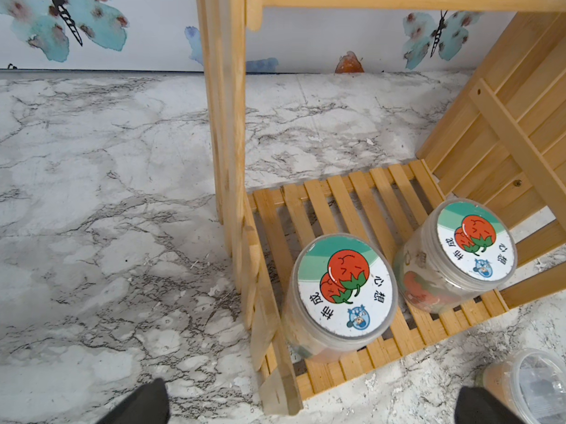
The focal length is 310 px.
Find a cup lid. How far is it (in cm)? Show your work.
Location: (345, 277)
Edge pixels: (336, 234), (355, 338)
Size in pixels = sqrt((355 - 336)^2 + (338 - 234)^2) = 106 px
Physical size ≈ 7.5 cm
Depth = focal length * physical size / size in pixels = 310 * 7.5 / 106 = 21.9 cm
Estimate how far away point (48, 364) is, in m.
0.262
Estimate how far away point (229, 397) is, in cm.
27.8
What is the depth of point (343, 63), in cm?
53.0
